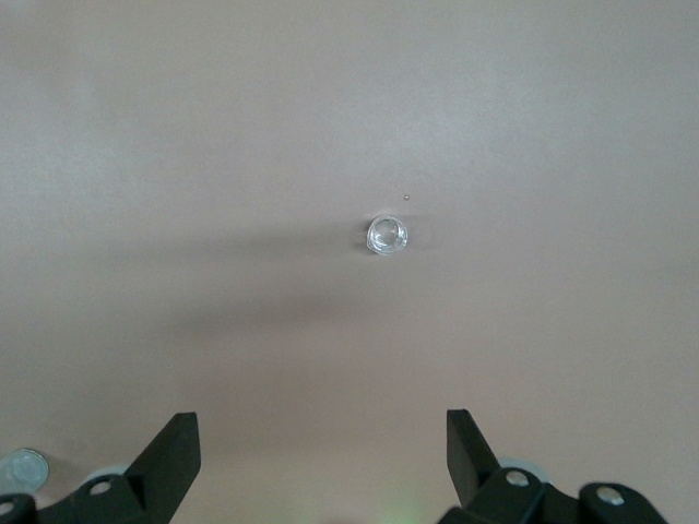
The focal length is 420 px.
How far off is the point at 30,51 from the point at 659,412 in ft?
3.401

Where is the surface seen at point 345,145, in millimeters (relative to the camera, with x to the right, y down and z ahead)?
(-9, -160, 574)

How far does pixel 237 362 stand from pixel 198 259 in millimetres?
168

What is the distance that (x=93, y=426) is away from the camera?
67.3 centimetres

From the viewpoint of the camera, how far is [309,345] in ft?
2.081

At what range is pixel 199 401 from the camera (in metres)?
0.658

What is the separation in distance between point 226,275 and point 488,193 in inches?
15.35

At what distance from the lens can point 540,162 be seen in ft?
1.877

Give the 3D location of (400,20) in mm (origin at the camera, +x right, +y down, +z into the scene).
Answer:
(62, -314, 541)

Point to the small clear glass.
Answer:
[388, 234]

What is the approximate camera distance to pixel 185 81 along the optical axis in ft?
1.846

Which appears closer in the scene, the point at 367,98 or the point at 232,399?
the point at 367,98

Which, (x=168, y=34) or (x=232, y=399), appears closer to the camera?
(x=168, y=34)

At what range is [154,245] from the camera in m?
0.610

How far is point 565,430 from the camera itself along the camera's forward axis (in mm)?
650

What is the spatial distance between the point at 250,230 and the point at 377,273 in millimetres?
191

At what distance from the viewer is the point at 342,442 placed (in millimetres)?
665
